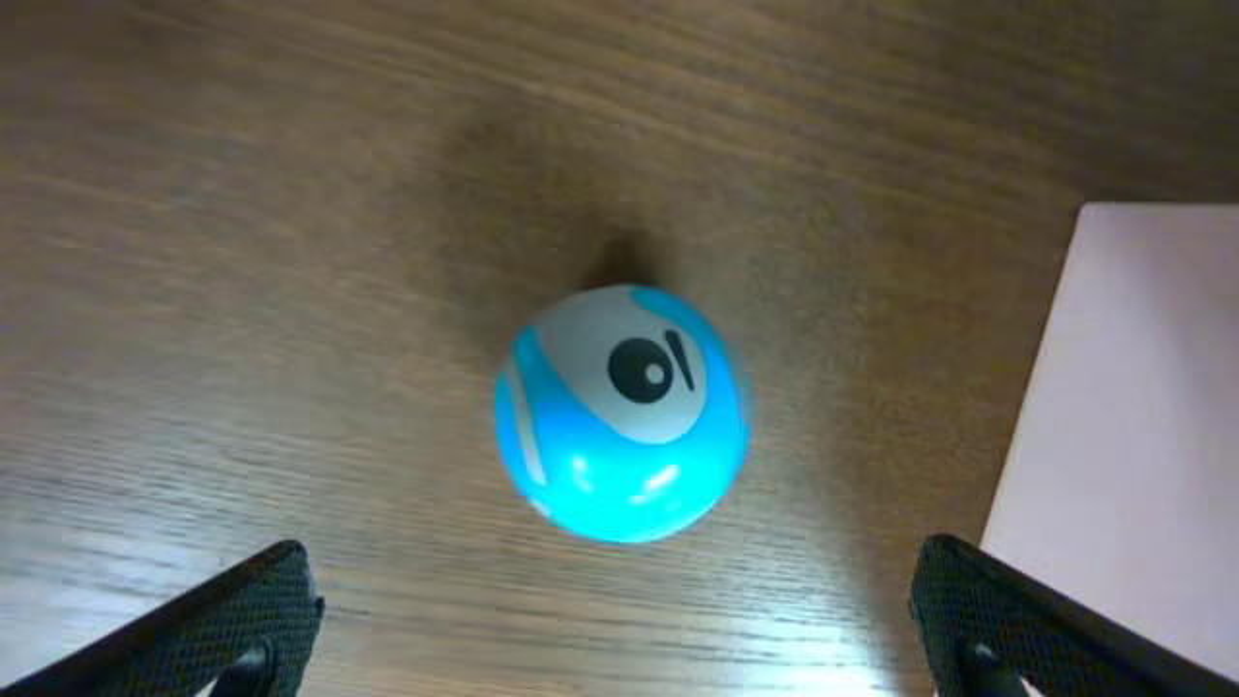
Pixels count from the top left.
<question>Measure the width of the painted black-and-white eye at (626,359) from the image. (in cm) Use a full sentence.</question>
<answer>From the image, the width of the painted black-and-white eye at (626,359) is estimated at 2.4 centimeters.</answer>
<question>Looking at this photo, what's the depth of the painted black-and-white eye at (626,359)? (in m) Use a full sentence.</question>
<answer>In this image, the depth of the painted black-and-white eye at (626,359) is roughly 0.125 meters.</answer>
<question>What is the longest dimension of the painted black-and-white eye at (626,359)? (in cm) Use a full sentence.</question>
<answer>Taking its longest dimension, the painted black-and-white eye at (626,359) measures about 3.7 centimeters.</answer>
